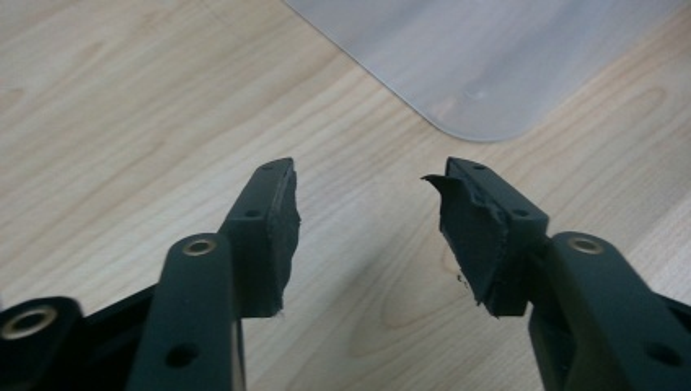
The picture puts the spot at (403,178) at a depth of 15.0 centimeters.
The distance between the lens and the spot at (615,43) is 16.8 centimeters.
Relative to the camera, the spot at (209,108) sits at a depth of 17.6 centimeters.
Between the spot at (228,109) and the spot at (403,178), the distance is 9.2 centimeters.
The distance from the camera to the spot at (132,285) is 14.2 centimeters.
